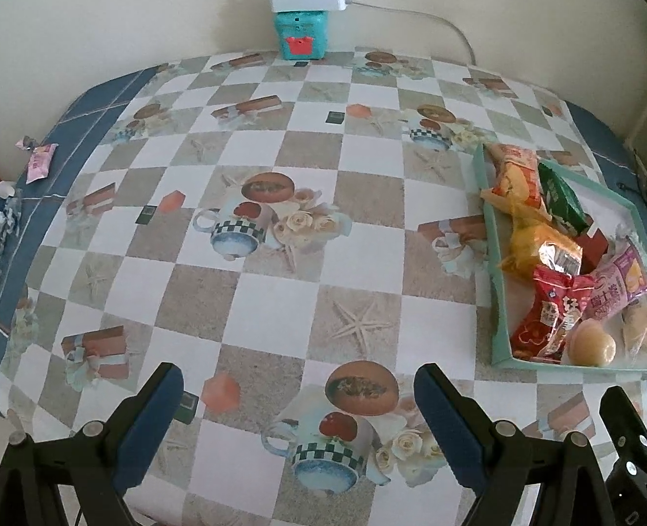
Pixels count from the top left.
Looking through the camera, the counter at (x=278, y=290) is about 23.6 cm away.
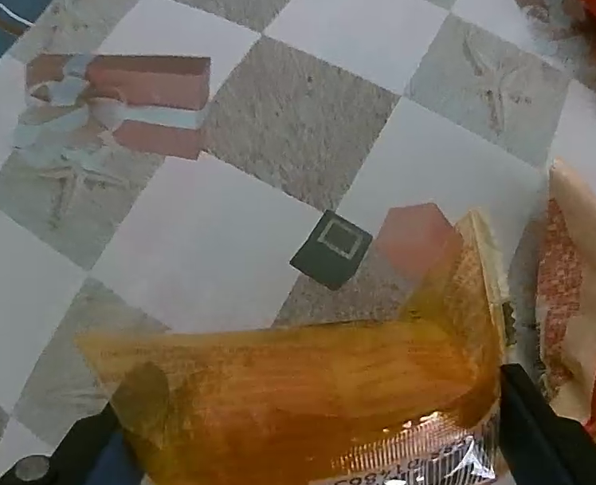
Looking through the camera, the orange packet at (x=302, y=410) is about 9.3 cm away.
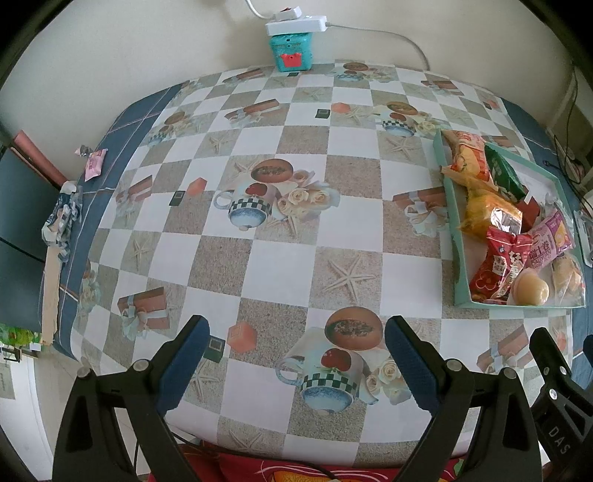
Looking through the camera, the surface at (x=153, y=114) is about 39.4 cm away.
